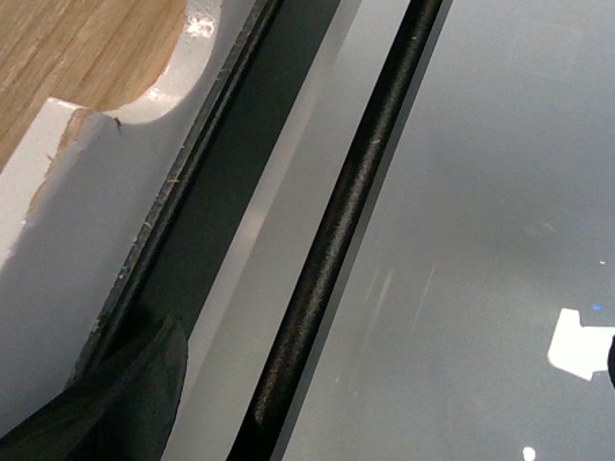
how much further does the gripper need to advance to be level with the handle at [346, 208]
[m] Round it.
For the fingertips to be even with the handle at [346, 208], the arm must advance 0.01 m.
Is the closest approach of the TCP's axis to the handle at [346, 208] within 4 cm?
yes
